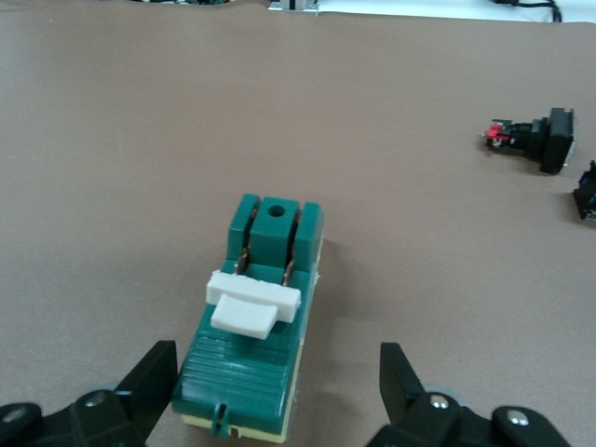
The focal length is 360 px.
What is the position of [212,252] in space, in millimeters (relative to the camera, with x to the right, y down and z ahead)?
(-54, 16, 221)

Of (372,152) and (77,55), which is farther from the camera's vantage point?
(77,55)

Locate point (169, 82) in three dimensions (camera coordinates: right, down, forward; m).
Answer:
(-0.142, -0.158, 0.390)

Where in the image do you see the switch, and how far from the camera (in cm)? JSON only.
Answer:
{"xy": [256, 358], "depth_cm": 14.3}

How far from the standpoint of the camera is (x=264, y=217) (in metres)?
0.177

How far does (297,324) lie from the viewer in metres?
0.155

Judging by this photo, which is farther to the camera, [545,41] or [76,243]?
[545,41]

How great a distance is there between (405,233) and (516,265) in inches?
2.68

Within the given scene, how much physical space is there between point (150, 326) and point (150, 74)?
0.328 meters

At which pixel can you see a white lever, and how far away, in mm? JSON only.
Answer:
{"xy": [249, 302], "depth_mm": 144}

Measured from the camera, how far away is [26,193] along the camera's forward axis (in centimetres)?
25.7

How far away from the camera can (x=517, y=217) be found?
248 millimetres

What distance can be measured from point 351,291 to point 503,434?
0.374 feet

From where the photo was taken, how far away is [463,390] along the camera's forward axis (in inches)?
6.48

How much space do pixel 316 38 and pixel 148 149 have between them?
0.314m

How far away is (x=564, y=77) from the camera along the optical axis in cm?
41.6

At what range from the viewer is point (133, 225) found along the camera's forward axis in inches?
9.31

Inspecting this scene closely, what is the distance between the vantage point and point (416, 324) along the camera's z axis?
0.189 metres

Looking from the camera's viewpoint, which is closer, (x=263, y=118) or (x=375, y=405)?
(x=375, y=405)
